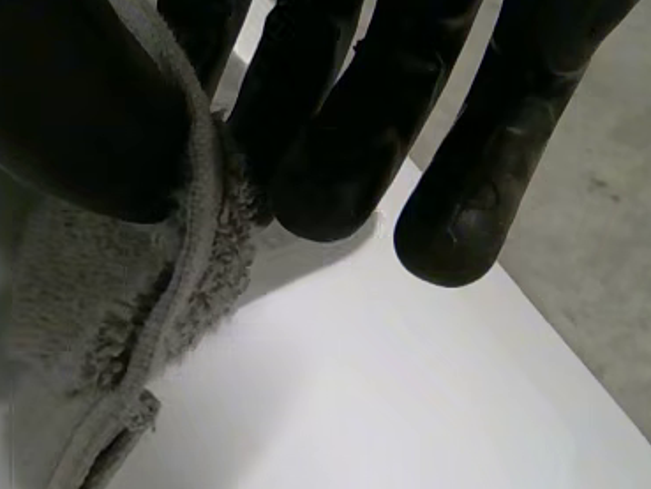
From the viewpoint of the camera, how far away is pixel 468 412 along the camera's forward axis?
0.386m

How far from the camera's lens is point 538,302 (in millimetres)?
666

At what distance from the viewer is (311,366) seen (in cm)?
28.9

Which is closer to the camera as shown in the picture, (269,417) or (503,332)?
(269,417)

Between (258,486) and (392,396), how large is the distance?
0.122 meters

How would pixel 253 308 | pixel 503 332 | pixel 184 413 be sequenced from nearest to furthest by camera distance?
pixel 184 413, pixel 253 308, pixel 503 332

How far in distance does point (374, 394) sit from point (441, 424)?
54 mm

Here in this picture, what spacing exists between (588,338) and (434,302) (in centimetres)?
26.0

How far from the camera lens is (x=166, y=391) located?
0.698ft

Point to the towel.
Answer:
(108,313)

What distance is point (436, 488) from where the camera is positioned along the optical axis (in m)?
0.304

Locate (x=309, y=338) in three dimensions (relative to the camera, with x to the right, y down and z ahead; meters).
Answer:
(-0.007, 0.041, 0.304)

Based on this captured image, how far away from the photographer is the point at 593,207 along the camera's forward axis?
2.093 feet

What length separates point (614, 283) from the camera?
644mm

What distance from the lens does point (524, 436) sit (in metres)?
0.424

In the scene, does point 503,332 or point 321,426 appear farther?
point 503,332

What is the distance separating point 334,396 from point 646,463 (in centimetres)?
42.9

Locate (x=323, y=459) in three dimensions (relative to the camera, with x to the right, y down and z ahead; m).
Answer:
(-0.001, 0.079, 0.253)
